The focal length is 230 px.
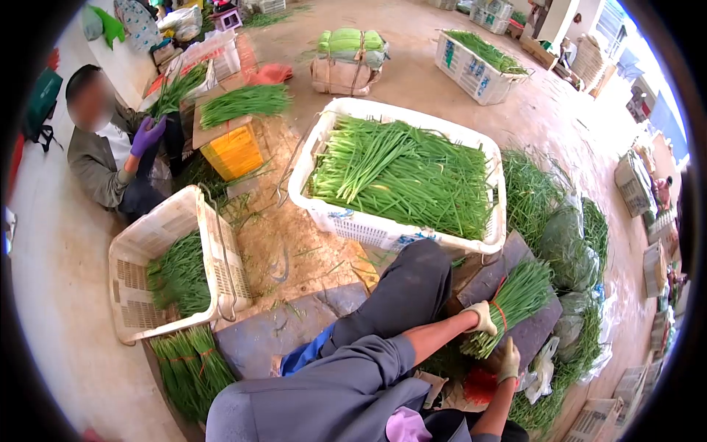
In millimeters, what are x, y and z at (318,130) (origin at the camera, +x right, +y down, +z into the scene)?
(-113, -319, 733)

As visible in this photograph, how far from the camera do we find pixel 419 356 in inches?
15.61

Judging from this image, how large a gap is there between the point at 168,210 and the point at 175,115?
1.950ft

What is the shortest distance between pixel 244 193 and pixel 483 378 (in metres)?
1.419

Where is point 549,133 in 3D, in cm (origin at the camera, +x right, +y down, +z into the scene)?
(168.6, -76.1, 124.6)

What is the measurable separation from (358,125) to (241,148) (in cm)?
54.6

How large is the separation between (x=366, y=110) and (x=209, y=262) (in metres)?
0.771

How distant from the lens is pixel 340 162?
704 millimetres

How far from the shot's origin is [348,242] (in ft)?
3.093

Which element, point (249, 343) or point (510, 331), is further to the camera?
point (249, 343)

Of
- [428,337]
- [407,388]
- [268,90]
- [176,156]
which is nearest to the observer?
[407,388]

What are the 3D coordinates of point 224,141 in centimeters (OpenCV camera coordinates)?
(-56.5, -36.3, 84.8)

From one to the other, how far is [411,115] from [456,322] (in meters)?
0.733

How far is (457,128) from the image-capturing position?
2.481 ft

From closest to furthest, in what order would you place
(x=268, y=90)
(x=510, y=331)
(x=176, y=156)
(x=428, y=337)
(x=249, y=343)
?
(x=428, y=337) < (x=510, y=331) < (x=249, y=343) < (x=268, y=90) < (x=176, y=156)

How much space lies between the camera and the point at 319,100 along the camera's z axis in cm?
124.6

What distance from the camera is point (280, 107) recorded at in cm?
87.5

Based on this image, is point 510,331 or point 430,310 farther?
point 510,331

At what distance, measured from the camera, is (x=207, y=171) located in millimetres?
1017

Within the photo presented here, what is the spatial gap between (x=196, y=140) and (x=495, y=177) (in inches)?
48.11

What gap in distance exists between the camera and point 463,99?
130.1 cm

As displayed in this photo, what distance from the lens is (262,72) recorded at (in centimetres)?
114.5
